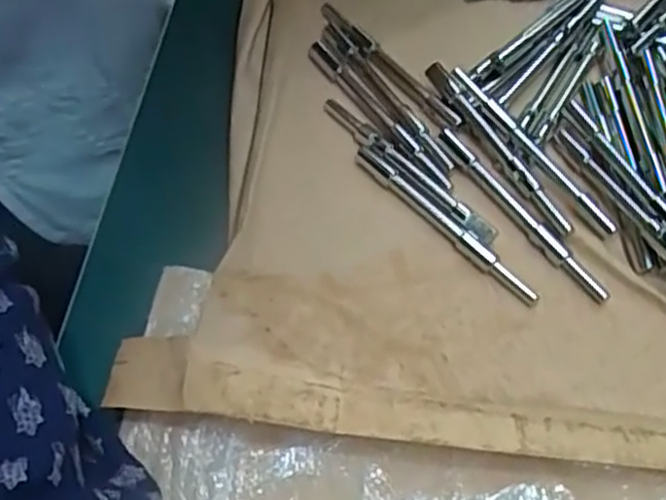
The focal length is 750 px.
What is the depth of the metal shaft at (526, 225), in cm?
35.7
